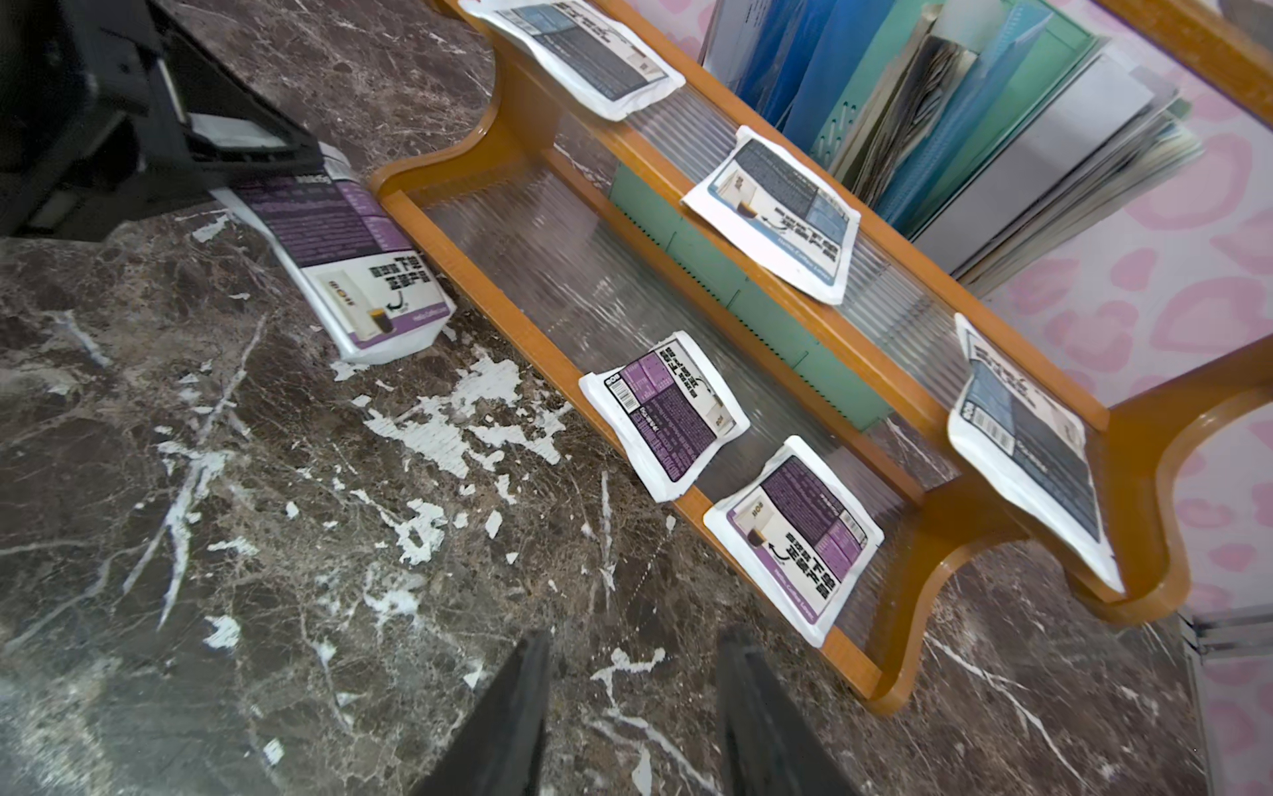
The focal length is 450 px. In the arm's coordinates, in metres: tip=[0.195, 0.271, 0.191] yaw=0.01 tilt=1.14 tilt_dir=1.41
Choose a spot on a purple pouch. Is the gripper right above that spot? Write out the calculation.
Purple pouch: pixel (352, 261)
Spot straight below the gripper: (515, 714)
Offset right in the picture ~ -0.121 m
Offset up in the picture ~ 0.164 m
Picture right, in the arm's axes = (cos(yaw), sin(yaw)) = (cos(0.01), sin(0.01)) = (1.000, 0.010)
Picture up, in the arm's axes = (-sin(yaw), cos(yaw)) = (-0.010, 1.000)
Move = offset right * picture right + offset up * picture up = -0.121 * (1.000, 0.010) + 0.164 * (-0.010, 1.000) = (-0.123, 0.163) m
Goal = tip + move = (0.195, 0.271) + (-0.123, 0.163) = (0.072, 0.434) m
Length of the move = sqrt((-0.123)**2 + 0.163**2) = 0.204 m
Lined up (within 0.02 m)? 0.204 >= 0.02, so no
